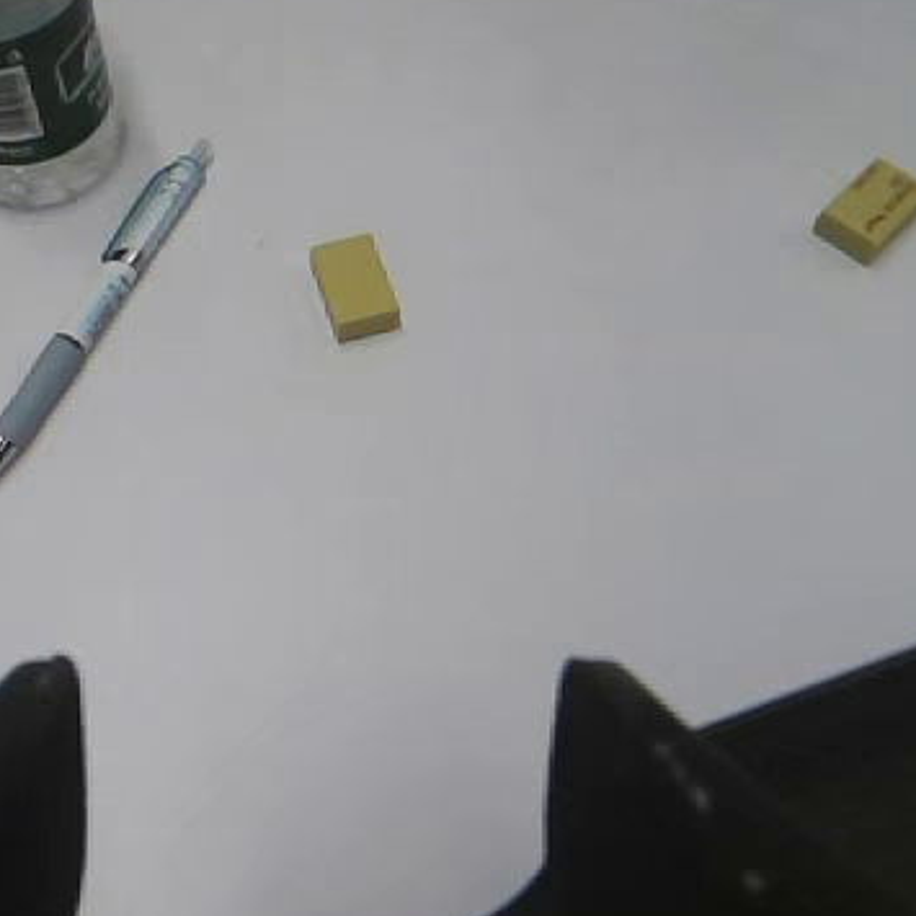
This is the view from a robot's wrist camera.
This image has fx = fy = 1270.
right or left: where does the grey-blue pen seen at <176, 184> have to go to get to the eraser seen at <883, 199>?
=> right
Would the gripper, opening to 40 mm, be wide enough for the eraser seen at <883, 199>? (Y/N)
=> Y
